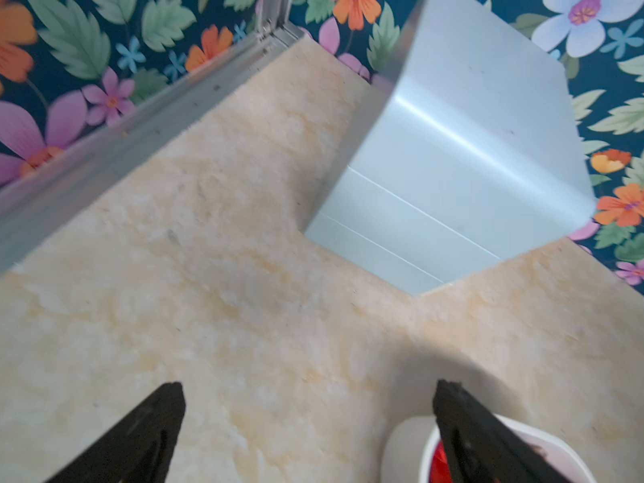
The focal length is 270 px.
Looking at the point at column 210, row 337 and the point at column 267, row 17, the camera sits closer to the point at column 210, row 337.
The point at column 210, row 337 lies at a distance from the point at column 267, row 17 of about 17.7 inches.
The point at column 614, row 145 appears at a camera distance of 14.3 inches.
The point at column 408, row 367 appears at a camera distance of 9.9 inches.
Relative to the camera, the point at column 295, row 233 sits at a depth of 10.6 inches.
